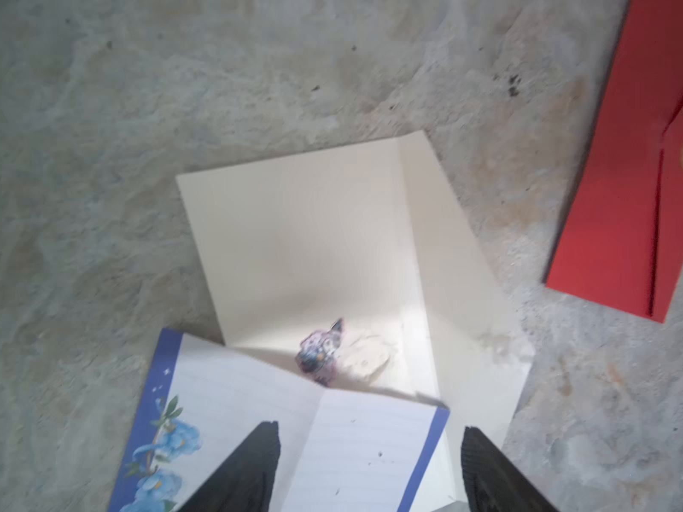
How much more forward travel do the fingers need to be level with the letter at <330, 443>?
Approximately 43 millimetres
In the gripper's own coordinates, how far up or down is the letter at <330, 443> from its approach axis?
Down: 66 millimetres
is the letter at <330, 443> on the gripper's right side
No
